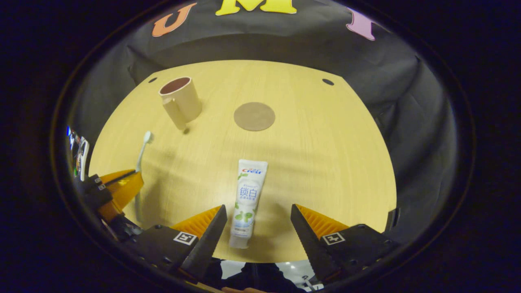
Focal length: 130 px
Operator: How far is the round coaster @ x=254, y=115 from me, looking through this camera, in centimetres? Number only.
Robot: 28.8
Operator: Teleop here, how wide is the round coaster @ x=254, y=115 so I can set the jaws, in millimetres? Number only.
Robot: 93
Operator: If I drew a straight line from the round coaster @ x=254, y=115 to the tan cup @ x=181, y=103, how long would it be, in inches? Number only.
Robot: 6.5
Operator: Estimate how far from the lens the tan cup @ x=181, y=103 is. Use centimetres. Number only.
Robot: 21.1
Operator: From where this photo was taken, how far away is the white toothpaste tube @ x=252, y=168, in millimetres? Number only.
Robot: 210
